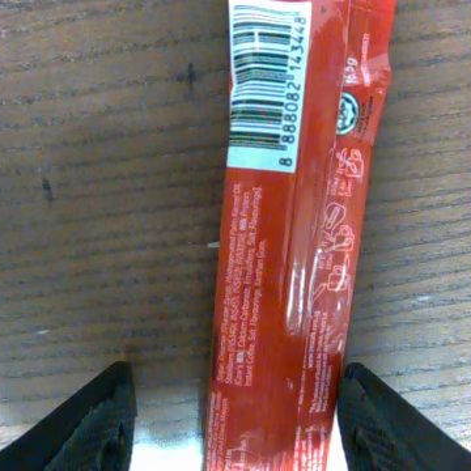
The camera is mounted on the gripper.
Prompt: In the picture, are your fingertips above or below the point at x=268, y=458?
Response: above

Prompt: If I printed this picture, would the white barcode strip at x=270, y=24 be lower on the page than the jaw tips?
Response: no

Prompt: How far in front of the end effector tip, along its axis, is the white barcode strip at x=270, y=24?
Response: 1.6 centimetres

